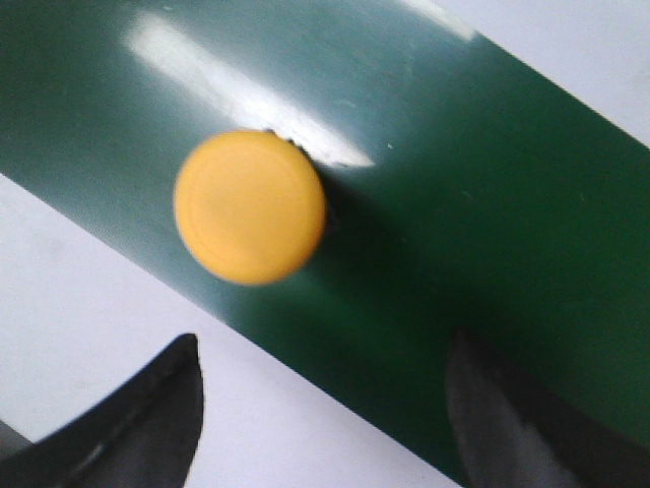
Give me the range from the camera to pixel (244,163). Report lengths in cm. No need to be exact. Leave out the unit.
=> 12
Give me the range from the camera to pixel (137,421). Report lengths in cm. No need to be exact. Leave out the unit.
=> 8
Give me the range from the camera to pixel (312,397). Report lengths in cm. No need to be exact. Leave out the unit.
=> 28
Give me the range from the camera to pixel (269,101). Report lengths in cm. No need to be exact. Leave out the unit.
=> 19
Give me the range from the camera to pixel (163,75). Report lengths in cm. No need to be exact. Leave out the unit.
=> 19
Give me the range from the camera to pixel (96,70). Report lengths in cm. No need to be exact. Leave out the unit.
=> 20
